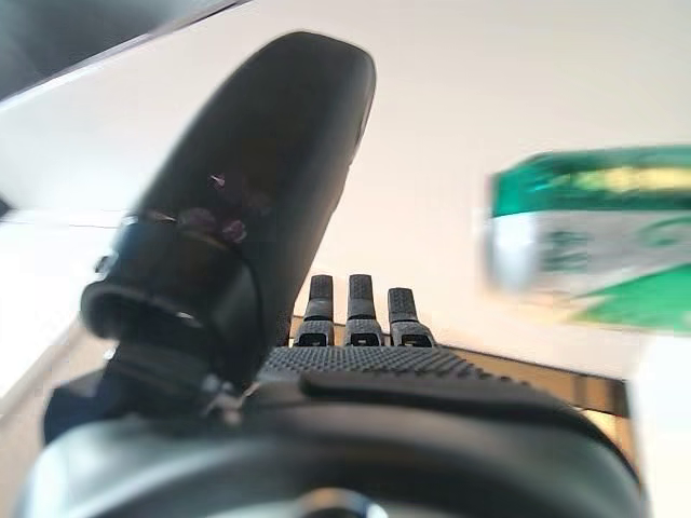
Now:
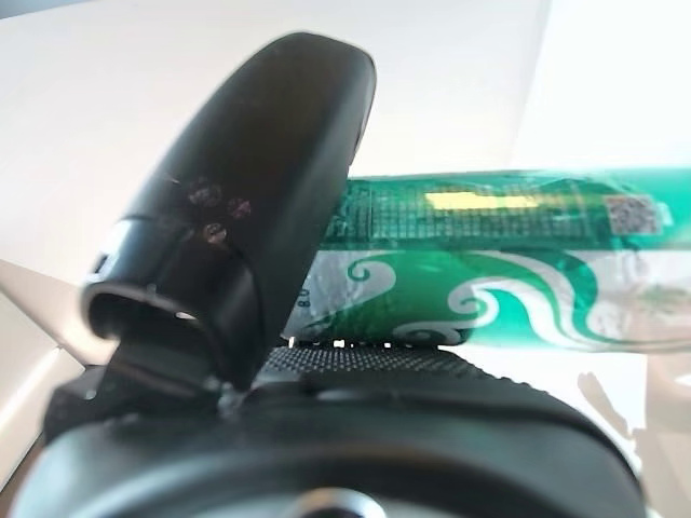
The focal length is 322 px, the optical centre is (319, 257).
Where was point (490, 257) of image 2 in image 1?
out of view
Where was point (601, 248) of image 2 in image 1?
out of view
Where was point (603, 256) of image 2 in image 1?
out of view
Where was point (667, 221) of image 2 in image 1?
out of view
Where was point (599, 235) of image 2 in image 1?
out of view
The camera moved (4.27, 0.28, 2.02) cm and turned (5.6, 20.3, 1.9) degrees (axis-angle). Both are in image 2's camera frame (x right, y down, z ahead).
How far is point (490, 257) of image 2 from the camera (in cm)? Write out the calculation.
Match in image 1: out of view, so can't triangulate
Estimated depth ≈ 7.6 cm
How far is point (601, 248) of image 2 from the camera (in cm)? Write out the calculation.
Match in image 1: out of view, so can't triangulate
Estimated depth ≈ 7.5 cm
